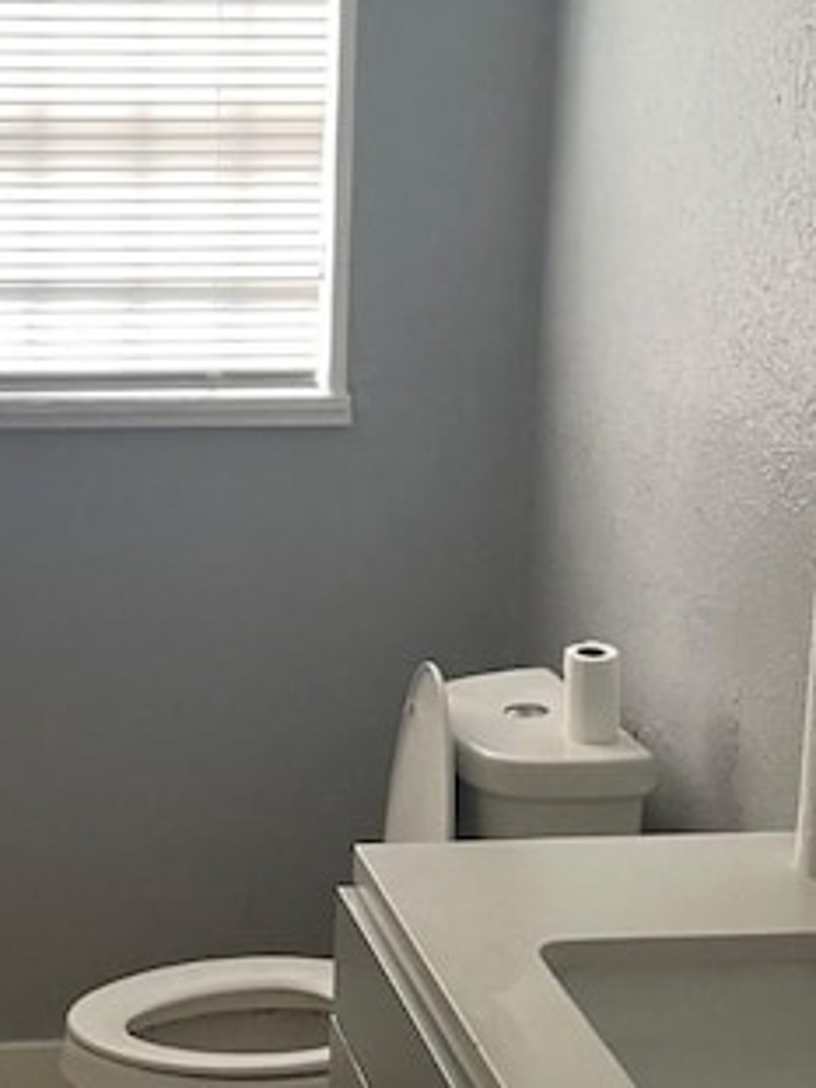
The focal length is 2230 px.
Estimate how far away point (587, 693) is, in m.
2.70
